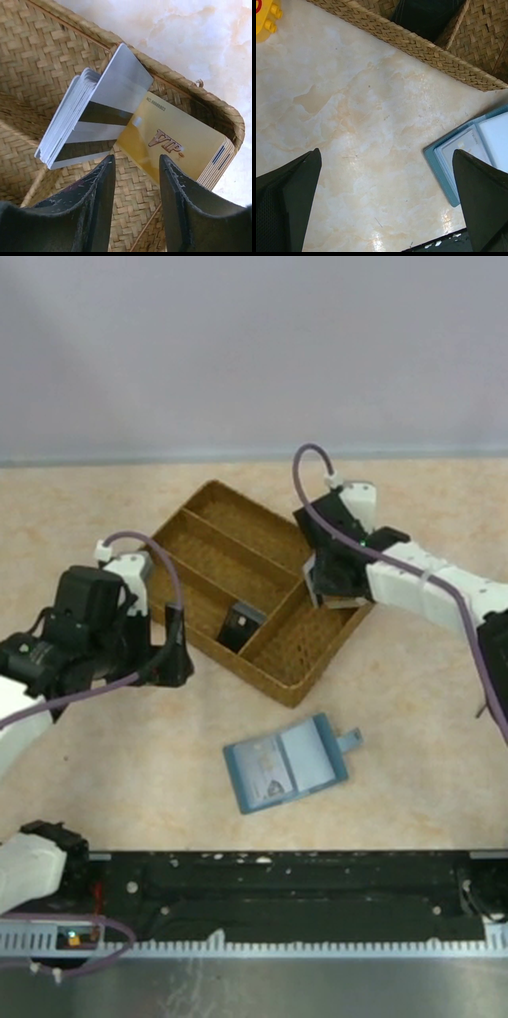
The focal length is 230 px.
**Work out how far the gripper fingertips are from the gold card located at (x=178, y=139).
[a] 2.1cm [b] 0.7cm [c] 3.5cm [d] 1.2cm**
c

